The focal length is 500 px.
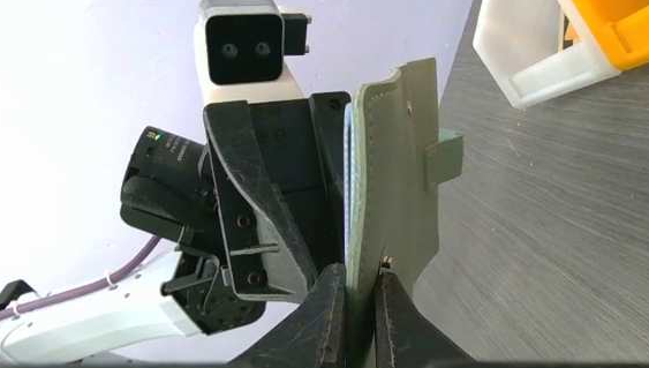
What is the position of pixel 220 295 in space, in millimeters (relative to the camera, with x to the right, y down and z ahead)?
(-76, 83, 371)

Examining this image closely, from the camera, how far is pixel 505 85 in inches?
15.92

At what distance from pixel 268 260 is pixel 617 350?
20.9 cm

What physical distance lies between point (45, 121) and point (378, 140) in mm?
716

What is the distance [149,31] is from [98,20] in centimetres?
6.3

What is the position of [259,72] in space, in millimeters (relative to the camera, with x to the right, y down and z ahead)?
(-36, -63, 294)

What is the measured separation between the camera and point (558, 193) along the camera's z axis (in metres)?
0.37

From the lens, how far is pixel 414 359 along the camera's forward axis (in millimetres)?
76

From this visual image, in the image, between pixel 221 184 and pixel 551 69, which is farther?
pixel 551 69

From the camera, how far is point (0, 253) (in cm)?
76.5

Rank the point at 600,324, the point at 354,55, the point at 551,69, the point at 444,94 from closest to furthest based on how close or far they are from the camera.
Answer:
the point at 600,324, the point at 551,69, the point at 444,94, the point at 354,55

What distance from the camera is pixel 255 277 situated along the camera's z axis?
0.846 ft

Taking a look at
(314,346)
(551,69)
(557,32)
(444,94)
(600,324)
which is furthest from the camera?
(444,94)

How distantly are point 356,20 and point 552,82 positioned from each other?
1.386 ft

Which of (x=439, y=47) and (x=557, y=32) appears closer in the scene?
(x=557, y=32)

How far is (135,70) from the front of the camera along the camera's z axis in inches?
28.36

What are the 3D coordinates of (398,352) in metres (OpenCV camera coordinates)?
(0.012, 0.028, 0.079)

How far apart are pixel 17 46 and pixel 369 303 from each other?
29.48 inches

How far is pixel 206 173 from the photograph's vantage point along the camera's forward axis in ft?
1.11

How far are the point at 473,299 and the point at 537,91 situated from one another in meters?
0.20

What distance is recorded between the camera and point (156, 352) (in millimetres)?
813

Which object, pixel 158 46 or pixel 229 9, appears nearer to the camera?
pixel 229 9

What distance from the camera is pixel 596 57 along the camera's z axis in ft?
0.98
